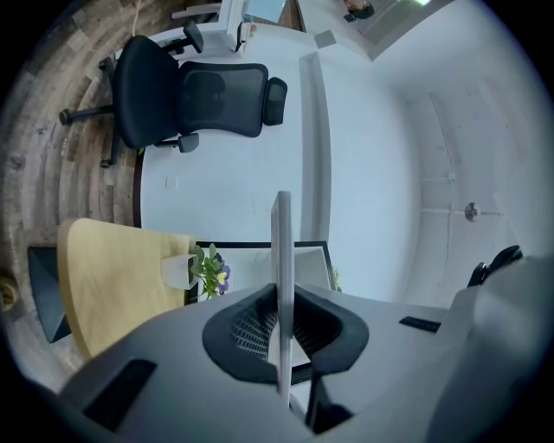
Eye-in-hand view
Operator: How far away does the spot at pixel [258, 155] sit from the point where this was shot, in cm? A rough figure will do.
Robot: 86 centimetres
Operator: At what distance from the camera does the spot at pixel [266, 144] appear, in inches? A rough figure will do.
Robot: 34 inches
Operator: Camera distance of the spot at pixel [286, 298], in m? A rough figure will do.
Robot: 0.08 metres
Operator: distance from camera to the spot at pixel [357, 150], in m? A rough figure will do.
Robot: 0.87 metres
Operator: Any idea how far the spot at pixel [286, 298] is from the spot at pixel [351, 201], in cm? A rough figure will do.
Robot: 99 centimetres
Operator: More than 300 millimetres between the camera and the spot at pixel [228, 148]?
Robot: yes
